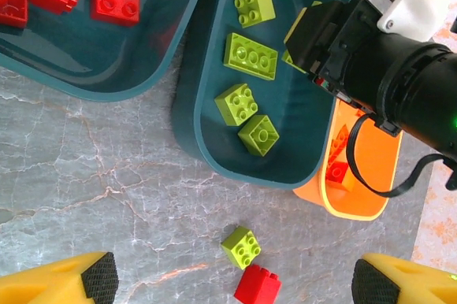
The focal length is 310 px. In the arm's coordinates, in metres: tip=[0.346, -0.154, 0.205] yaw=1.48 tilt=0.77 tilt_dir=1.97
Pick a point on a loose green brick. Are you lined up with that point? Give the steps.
Loose green brick: pixel (242, 247)
Where the gripper would land if lowered vertically: (77, 177)
Offset right in the picture ≈ 0.148 m
Offset up in the picture ≈ -0.092 m
Picture right, in the arm's axes = (cos(yaw), sin(yaw)) = (cos(1.48), sin(1.48)) = (0.091, 0.996)
Picture up, in the arm's axes = (-sin(yaw), cos(yaw)) = (-0.996, 0.091)
Move = offset right × picture right + offset up × picture up = 0.148 × (0.091, 0.996) + (-0.092) × (-0.996, 0.091) = (0.105, 0.139) m
Goal = tip + move = (0.346, -0.154) + (0.105, 0.139) = (0.451, -0.015) m
Length of the move = √(0.105² + 0.139²) = 0.174 m
Lined up (within 0.02 m)? 0.174 ≥ 0.02, so no
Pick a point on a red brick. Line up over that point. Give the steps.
Red brick: pixel (258, 287)
Where the gripper would land if lowered vertically: (77, 177)
Offset right in the picture ≈ 0.163 m
Offset up in the picture ≈ -0.140 m
Picture right, in the arm's axes = (cos(yaw), sin(yaw)) = (cos(1.48), sin(1.48)) = (0.091, 0.996)
Picture up, in the arm's axes = (-sin(yaw), cos(yaw)) = (-0.996, 0.091)
Move = offset right × picture right + offset up × picture up = 0.163 × (0.091, 0.996) + (-0.140) × (-0.996, 0.091) = (0.154, 0.150) m
Goal = tip + move = (0.346, -0.154) + (0.154, 0.150) = (0.500, -0.004) m
Length of the move = √(0.154² + 0.150²) = 0.215 m
Lined up already (within 0.02 m)? 0.215 ≥ 0.02, so no
